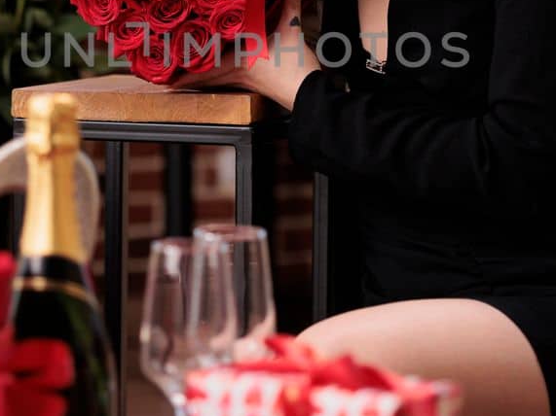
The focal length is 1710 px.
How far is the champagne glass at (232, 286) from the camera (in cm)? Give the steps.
Edge pixels: (232, 224), (232, 359)
True size: about 7.6 cm
Size in pixels = 359 - 224 = 135 px
Distance from the camera = focal length * true size / size in pixels = 1710 * 7.6 / 135 = 96.3 cm
